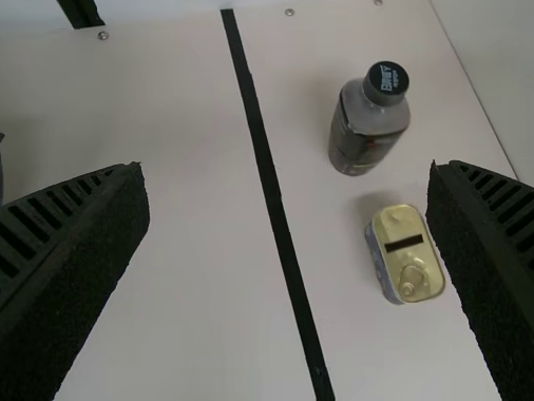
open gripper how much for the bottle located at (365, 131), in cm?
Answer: 7.3
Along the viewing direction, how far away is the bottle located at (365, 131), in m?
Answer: 0.401
